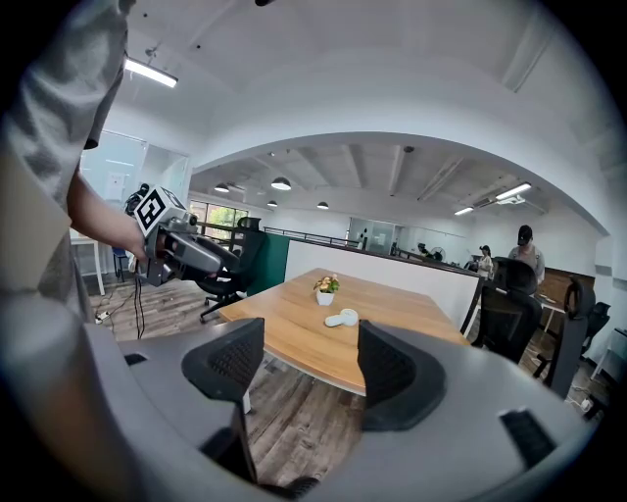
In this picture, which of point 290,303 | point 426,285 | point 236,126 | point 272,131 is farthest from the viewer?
point 236,126

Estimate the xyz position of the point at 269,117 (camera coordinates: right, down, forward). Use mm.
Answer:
(-637, -1913, 1678)

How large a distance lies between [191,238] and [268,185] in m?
6.102

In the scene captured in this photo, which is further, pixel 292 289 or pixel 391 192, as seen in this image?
pixel 391 192

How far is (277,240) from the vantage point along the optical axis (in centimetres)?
160.0

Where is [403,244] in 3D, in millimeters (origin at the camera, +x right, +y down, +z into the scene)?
(3495, -172, 5284)

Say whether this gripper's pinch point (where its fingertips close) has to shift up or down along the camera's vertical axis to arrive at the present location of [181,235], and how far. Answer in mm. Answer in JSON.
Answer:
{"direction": "up", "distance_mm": 74}

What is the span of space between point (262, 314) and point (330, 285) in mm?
320

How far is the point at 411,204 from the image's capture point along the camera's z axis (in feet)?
16.532

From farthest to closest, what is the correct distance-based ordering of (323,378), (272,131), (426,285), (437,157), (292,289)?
1. (437,157)
2. (272,131)
3. (426,285)
4. (292,289)
5. (323,378)

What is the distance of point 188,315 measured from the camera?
4.200 feet

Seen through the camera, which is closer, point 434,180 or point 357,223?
point 434,180

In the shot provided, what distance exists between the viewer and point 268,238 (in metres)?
1.648

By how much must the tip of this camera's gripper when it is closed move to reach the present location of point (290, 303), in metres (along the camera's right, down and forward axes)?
(-0.098, 0.192, 0.533)

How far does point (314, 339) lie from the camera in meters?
0.431

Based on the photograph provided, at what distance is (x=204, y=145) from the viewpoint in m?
2.375

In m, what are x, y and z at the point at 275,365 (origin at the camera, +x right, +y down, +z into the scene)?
(-0.318, 0.970, 1.029)

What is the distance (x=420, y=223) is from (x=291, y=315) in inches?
244.82

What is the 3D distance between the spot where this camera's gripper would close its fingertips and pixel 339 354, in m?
0.384

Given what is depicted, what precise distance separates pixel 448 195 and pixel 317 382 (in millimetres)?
6983

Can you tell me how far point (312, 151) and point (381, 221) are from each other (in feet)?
11.763

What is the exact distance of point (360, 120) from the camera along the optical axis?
1.210 m

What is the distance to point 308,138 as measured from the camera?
1.486 metres

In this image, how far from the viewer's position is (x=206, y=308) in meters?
1.505

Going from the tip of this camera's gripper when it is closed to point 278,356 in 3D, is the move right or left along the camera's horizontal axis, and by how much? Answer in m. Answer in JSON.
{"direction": "left", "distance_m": 0.092}

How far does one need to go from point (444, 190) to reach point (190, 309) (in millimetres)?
7345
